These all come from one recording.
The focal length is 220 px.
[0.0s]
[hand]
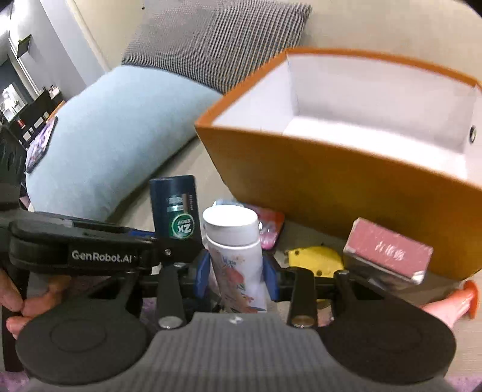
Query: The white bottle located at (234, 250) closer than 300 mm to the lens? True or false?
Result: True
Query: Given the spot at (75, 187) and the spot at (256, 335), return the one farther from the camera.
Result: The spot at (75, 187)
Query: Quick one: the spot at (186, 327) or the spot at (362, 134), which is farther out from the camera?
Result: The spot at (362, 134)
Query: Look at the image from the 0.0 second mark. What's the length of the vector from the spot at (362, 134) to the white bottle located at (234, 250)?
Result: About 290 mm
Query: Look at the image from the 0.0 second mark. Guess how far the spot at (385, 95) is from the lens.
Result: About 234 mm
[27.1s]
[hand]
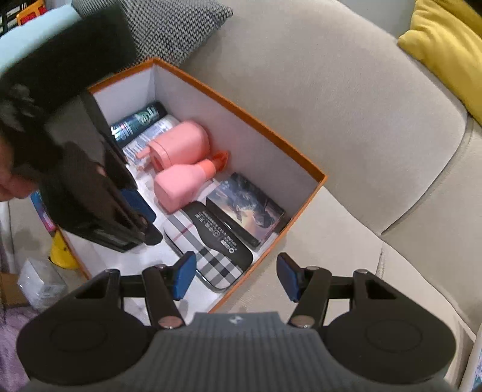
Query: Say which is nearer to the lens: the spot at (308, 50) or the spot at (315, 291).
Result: The spot at (315, 291)
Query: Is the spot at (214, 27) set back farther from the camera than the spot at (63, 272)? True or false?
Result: True
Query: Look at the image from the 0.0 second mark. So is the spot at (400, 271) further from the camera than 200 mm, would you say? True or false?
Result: False
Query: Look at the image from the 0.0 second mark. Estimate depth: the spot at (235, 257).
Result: About 110 mm
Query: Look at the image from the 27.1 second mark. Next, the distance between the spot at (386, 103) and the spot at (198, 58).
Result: About 342 mm
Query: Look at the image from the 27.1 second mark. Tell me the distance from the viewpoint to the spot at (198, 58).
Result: About 364 mm
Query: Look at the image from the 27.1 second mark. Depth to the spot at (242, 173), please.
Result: About 270 mm
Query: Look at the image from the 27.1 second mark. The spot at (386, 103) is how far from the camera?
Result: About 208 mm
